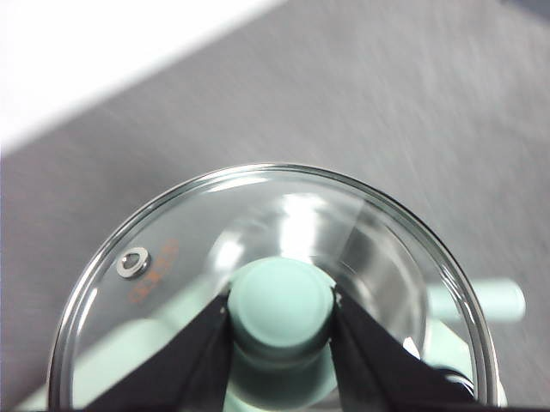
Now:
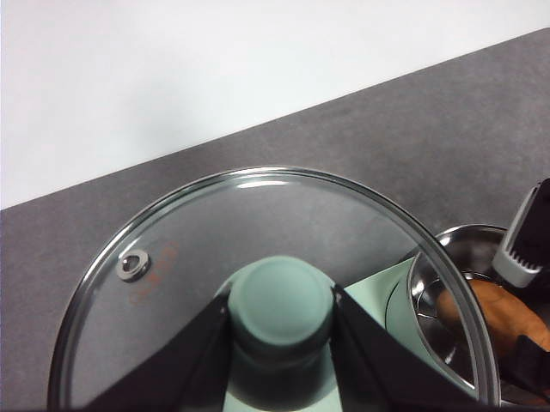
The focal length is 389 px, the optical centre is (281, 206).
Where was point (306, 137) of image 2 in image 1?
[118, 122]
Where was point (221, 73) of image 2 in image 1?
out of view
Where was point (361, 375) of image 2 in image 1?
on the gripper
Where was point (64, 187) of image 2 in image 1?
out of view
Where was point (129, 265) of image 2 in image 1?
moved
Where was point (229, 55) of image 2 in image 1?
out of view
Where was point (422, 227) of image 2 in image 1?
moved
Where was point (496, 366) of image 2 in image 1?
moved
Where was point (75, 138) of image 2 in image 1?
out of view
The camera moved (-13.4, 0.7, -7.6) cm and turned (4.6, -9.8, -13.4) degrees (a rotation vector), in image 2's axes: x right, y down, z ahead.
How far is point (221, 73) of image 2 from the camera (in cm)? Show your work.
Match in image 1: out of view, so can't triangulate
Depth by eye ≈ 52.7 cm
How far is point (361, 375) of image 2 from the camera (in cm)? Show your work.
Match in image 1: it moves with the camera, so can't triangulate
Depth by eye ≈ 8.4 cm
